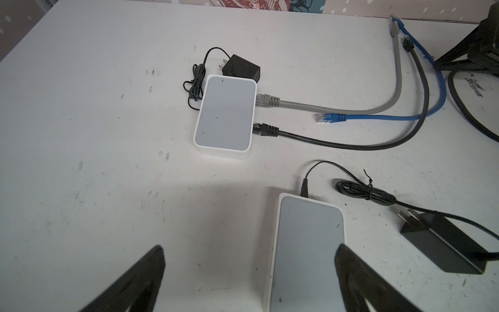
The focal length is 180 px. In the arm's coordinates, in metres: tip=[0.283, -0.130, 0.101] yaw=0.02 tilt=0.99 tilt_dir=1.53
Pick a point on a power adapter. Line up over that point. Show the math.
Power adapter: at (453, 250)
Going straight down, the gripper lands at: (238, 257)
Offset right in the picture ≈ 0.196 m
Offset up in the picture ≈ 0.001 m
Picture right, in the arm's axes = (cos(yaw), sin(yaw)) = (cos(0.02), sin(0.02)) = (1.000, 0.020)
Picture up, in the arm's axes = (-sin(yaw), cos(yaw)) = (-0.020, 1.000)
Move = offset right × picture right + offset up × picture up = 0.196 × (1.000, 0.020) + 0.001 × (-0.020, 1.000) = (0.196, 0.005) m
New position = tip + move = (0.283, -0.130) + (0.196, 0.005) = (0.479, -0.125) m
Length of the move = √(0.196² + 0.005²) = 0.196 m
Lined up to begin with (within 0.02 m)? 0.196 ≥ 0.02, so no
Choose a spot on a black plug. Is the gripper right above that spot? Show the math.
Black plug: at (238, 67)
Going straight down, the gripper lands at: (238, 257)
Offset right in the picture ≈ -0.005 m
Offset up in the picture ≈ 0.232 m
Picture right, in the arm's axes = (cos(yaw), sin(yaw)) = (cos(0.02), sin(0.02)) = (1.000, 0.020)
Picture up, in the arm's axes = (-sin(yaw), cos(yaw)) = (-0.020, 1.000)
Move = offset right × picture right + offset up × picture up = -0.005 × (1.000, 0.020) + 0.232 × (-0.020, 1.000) = (-0.010, 0.232) m
New position = tip + move = (0.283, -0.130) + (-0.010, 0.232) = (0.273, 0.102) m
Length of the move = √((-0.010)² + 0.232²) = 0.232 m
Lined up (within 0.02 m)? 0.232 ≥ 0.02, so no
